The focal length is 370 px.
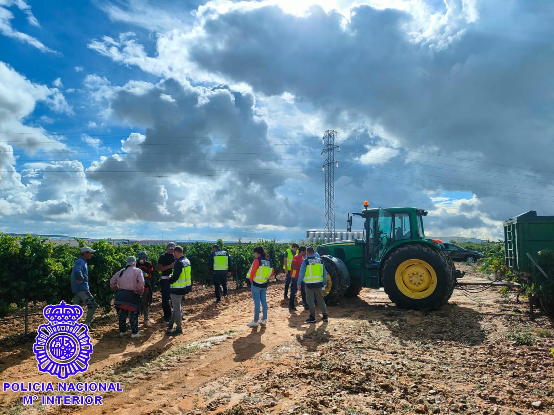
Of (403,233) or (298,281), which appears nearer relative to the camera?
(298,281)

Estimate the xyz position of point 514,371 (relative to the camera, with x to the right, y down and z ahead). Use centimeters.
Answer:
(307, 211, 471)

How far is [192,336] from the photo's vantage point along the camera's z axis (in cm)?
717

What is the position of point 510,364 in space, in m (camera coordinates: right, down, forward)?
(3.15, 2.12, 4.93)

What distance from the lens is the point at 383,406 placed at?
3744 millimetres

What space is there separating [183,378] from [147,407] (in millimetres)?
896

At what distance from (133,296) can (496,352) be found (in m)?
6.16

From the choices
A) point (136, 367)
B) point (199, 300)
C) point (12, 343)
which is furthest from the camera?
point (199, 300)

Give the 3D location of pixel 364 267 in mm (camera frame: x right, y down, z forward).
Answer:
(2287, 1560, 9523)

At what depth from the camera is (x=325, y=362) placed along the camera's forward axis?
4961mm

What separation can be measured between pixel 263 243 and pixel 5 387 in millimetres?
17888

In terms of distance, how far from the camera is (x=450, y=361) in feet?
16.9

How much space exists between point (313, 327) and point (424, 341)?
213 centimetres

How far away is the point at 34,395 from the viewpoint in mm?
4617

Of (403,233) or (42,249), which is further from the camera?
(403,233)

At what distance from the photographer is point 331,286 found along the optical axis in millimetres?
9422

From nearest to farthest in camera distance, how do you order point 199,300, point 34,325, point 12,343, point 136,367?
point 136,367
point 12,343
point 34,325
point 199,300

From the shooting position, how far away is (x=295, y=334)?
6.91 metres

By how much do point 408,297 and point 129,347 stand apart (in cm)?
602

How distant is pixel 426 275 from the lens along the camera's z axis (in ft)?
27.4

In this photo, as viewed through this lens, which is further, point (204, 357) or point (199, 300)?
point (199, 300)

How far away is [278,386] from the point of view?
13.9 ft

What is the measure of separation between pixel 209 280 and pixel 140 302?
6957 millimetres
